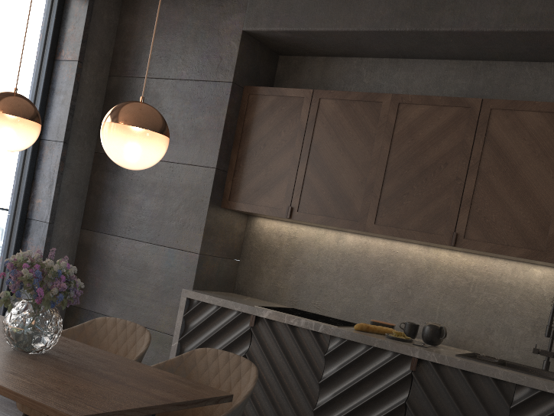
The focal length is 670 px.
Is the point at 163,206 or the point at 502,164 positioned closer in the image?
the point at 502,164

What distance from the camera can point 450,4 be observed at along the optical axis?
400cm

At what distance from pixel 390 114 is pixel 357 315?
52.5 inches

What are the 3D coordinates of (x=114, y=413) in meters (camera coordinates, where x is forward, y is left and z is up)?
(1.97, 0.49, -0.61)

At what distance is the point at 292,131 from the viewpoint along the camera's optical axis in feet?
15.1

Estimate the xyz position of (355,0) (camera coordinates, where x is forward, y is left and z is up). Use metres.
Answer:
(4.34, -0.49, 1.27)

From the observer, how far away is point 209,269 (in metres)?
4.79

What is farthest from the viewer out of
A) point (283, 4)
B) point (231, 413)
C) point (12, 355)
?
point (283, 4)

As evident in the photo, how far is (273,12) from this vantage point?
15.3ft

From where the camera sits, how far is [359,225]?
423 centimetres

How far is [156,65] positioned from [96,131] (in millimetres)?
709

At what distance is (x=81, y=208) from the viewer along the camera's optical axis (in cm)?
530

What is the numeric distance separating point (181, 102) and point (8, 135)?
2312mm

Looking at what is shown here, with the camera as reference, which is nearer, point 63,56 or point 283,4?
point 283,4

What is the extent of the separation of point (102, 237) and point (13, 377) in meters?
3.10

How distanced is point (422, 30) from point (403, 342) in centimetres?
183

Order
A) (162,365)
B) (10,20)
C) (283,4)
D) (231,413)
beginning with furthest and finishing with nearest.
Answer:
(10,20) → (283,4) → (162,365) → (231,413)

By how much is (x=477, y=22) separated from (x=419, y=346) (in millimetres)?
1848

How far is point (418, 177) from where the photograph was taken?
13.4ft

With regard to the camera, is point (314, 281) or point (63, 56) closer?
point (314, 281)

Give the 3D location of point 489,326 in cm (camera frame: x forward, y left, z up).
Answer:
(405, -130, -72)

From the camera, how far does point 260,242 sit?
197 inches

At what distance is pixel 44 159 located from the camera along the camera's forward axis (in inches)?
202
